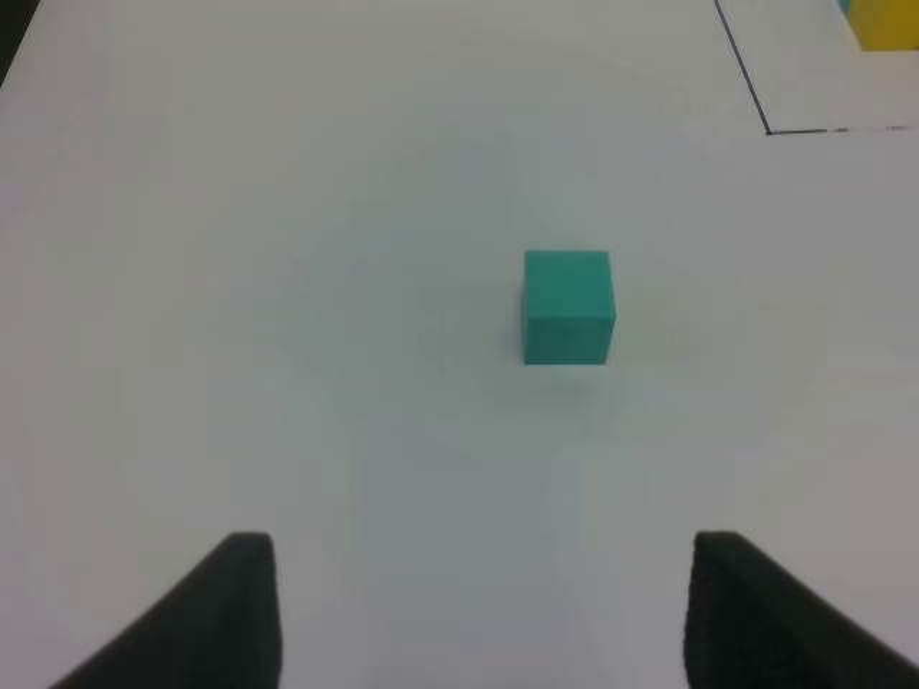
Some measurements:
Please report the distance between the fingertips and the teal cube. Looks like 28.0 cm.
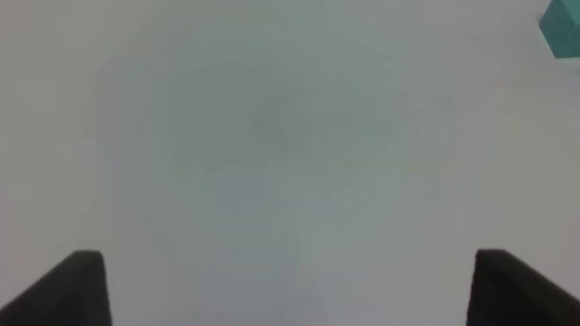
Please report the distance between the fingertips and the teal cube. Looks like 41.9 cm.
